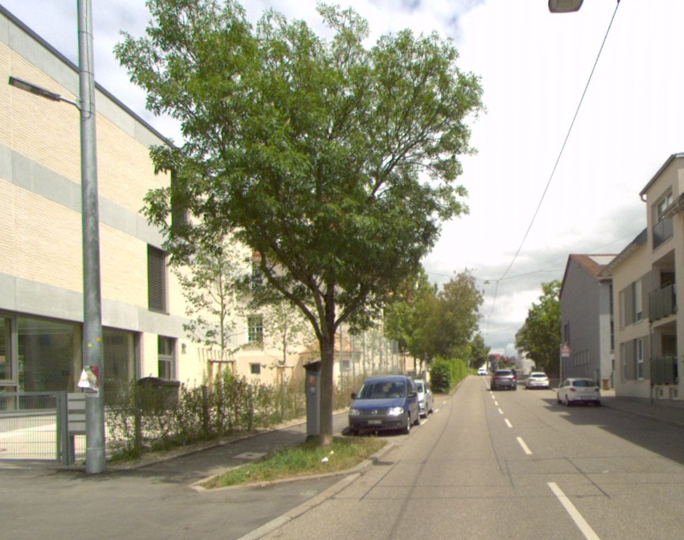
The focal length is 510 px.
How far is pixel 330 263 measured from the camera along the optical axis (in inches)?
367

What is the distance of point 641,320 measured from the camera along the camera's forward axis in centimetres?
2349

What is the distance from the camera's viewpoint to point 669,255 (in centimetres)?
1953

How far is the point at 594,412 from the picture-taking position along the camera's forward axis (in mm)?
19799

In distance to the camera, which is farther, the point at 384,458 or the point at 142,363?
the point at 142,363

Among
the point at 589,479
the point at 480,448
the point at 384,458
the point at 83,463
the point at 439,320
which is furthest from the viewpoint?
the point at 439,320

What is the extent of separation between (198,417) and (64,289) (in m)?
9.18

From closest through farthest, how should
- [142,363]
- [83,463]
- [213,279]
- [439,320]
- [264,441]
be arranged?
[83,463] < [264,441] < [213,279] < [142,363] < [439,320]

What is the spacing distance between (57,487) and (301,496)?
13.4ft

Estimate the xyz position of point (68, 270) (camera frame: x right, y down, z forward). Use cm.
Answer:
(-819, 30, 1926)

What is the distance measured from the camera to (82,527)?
6487mm

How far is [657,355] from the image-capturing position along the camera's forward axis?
66.9 feet

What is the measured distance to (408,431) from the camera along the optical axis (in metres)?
14.4

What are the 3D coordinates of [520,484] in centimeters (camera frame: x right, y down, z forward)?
(279, 331, 730)

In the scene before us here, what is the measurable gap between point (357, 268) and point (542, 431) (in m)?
8.59

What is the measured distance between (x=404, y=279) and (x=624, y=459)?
6332 mm

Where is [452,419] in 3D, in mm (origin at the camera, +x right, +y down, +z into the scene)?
(4384, 5816, 19522)

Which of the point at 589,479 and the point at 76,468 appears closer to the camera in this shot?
the point at 589,479

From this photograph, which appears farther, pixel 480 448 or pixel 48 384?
pixel 48 384

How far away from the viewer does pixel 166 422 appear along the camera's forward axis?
11117 millimetres

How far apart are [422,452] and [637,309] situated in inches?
713

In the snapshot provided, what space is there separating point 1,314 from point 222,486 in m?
11.6

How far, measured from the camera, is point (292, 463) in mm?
8806
